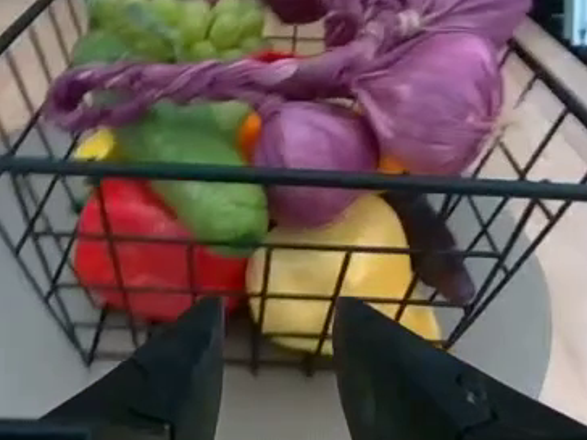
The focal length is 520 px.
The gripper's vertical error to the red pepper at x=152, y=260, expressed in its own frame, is 0.034 metres down.
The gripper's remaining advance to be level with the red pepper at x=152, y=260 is 0.112 metres.
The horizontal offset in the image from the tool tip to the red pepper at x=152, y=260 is 0.046 metres to the left.
